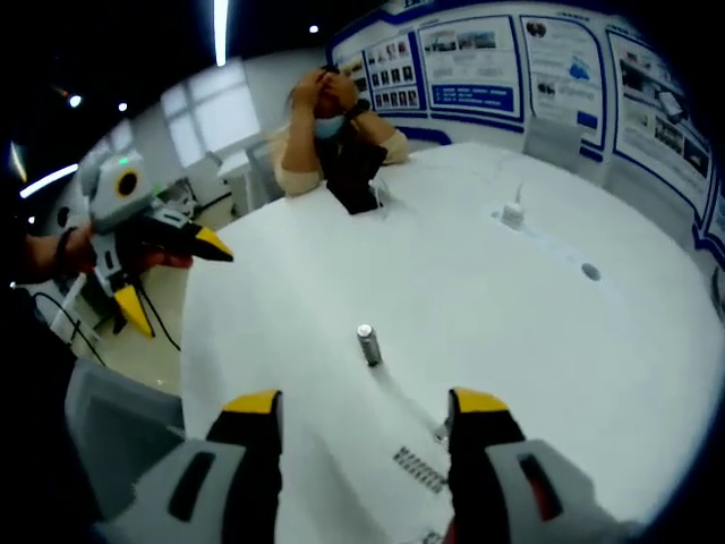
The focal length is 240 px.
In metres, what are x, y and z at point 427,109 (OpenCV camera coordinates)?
(0.709, -1.982, 2.166)

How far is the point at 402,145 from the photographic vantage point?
65.0cm

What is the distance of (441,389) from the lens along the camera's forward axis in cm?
19.8

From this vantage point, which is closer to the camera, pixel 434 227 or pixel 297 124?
pixel 434 227

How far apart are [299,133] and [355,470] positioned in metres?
0.70

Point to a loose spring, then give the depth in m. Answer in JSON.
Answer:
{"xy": [421, 469], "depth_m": 0.146}

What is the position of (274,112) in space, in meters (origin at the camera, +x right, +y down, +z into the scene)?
(-1.604, -2.946, 3.185)

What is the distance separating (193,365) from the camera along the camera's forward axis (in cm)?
25.5

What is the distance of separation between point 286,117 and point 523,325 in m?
4.58

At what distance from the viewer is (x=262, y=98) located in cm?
291.6

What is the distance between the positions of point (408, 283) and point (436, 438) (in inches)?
7.50

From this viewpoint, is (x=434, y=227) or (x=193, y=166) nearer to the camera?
(x=434, y=227)

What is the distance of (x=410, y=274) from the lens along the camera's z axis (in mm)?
316

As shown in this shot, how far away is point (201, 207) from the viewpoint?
134.82 inches

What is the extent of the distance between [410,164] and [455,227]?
0.39 metres

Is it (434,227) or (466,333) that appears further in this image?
(434,227)

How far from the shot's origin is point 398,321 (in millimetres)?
265

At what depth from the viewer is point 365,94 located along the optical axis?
2.85 meters
